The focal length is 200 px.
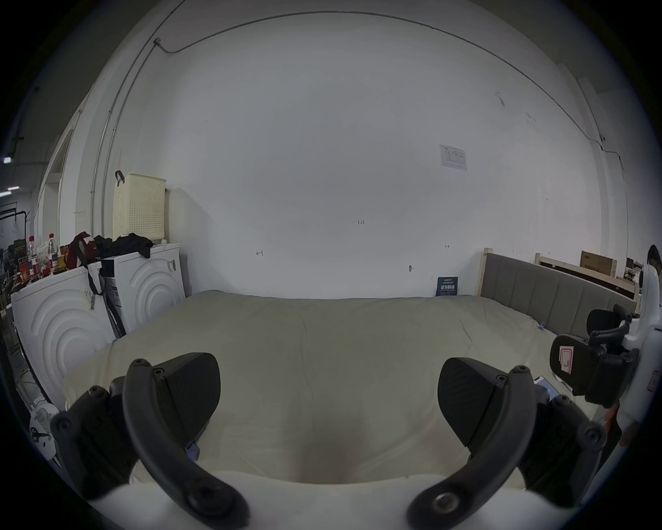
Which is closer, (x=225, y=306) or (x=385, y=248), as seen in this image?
(x=225, y=306)

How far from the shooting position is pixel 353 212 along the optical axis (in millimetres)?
1152

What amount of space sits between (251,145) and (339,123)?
0.592 meters

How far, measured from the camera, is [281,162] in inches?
43.09

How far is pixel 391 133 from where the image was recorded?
1.044 meters

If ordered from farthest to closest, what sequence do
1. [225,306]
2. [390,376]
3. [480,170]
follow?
[480,170], [225,306], [390,376]

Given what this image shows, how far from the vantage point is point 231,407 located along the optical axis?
1.186ft

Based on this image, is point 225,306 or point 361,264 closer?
point 225,306

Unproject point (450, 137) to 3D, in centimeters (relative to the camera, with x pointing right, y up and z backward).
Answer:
(84.9, 91.1, -102.7)

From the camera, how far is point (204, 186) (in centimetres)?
112.1

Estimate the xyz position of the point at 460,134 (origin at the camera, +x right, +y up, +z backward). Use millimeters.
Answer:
(946, 961, -1015)

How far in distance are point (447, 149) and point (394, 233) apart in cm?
73.7

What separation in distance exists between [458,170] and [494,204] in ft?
1.364

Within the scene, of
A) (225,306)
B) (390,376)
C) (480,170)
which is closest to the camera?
(390,376)

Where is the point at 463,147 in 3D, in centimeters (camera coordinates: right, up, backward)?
(95.8, 85.6, -103.7)

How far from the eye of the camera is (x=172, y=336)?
598 millimetres

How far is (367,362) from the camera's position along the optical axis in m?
0.581

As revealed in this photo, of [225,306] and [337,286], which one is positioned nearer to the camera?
[225,306]

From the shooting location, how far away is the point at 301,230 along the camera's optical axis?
1175mm

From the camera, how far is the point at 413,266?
120.8 cm

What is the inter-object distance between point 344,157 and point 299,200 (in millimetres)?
388

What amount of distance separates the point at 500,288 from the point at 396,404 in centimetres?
106.8

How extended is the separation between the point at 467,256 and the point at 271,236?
4.454 feet
